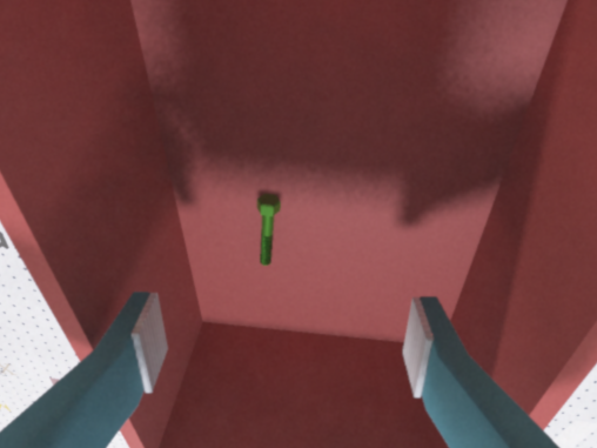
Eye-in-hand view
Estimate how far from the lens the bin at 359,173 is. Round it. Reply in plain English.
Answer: The bin at 359,173 sits about 6 inches away.
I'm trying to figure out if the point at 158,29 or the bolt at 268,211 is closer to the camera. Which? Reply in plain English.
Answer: Closer: the point at 158,29
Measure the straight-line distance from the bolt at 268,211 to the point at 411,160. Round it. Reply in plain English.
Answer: Best guess: 2 inches.
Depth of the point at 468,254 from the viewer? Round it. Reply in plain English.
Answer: It's 7 inches away.
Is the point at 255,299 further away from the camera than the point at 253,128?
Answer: Yes.
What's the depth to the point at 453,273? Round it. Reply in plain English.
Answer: The point at 453,273 sits about 7 inches away.
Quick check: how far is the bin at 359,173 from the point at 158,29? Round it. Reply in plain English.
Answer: Approximately 3 inches.
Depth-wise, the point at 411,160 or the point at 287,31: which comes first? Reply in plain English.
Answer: The point at 287,31 is nearer.
